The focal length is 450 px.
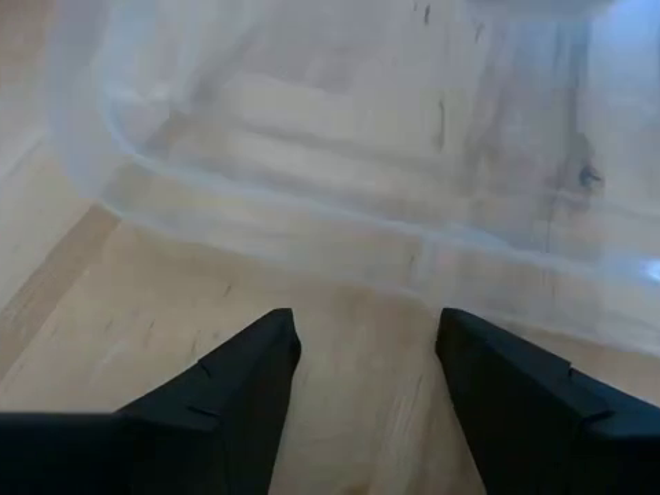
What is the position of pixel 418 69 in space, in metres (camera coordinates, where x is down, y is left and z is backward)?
(-0.055, -0.027, -0.138)

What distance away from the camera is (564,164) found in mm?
122

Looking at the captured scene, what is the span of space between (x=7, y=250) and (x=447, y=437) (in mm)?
110

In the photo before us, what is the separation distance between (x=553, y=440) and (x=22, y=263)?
11.4cm

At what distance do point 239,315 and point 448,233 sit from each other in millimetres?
55

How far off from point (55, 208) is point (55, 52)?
0.064 m

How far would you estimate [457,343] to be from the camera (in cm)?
9.3

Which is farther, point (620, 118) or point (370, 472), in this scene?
point (620, 118)

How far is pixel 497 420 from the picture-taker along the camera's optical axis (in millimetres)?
77

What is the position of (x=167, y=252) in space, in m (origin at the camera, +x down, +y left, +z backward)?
(0.001, 0.040, -0.106)

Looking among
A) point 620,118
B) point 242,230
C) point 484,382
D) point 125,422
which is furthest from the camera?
point 620,118

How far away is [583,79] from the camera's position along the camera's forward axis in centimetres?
13.8

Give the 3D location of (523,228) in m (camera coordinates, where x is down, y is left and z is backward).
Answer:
(-0.005, -0.048, -0.112)

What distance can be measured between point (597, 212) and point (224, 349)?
3.82 inches

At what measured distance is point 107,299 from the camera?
10.0 cm

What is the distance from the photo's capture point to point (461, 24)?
15.3 centimetres

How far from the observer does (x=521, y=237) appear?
0.363 ft

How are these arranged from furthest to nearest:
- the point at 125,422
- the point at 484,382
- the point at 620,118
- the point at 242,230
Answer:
the point at 620,118, the point at 242,230, the point at 484,382, the point at 125,422

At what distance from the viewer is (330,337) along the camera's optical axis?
0.320ft

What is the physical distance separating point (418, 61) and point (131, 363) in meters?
0.119

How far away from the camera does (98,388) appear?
0.301 ft

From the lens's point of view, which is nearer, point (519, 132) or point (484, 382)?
point (484, 382)
